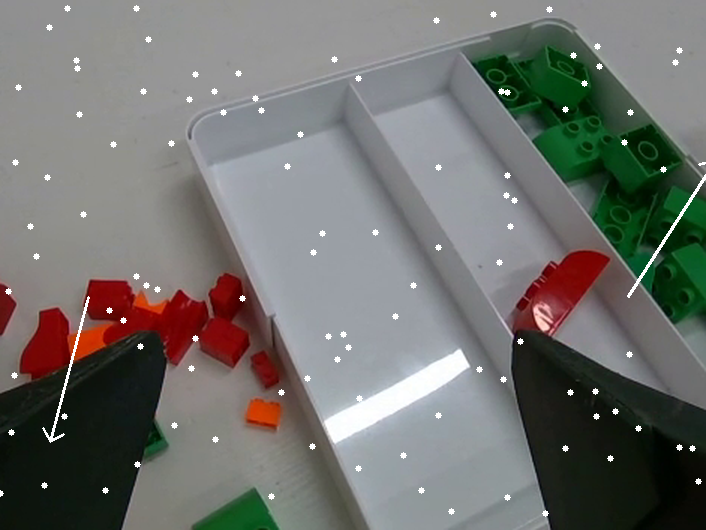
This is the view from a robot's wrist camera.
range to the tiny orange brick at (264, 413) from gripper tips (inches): 6
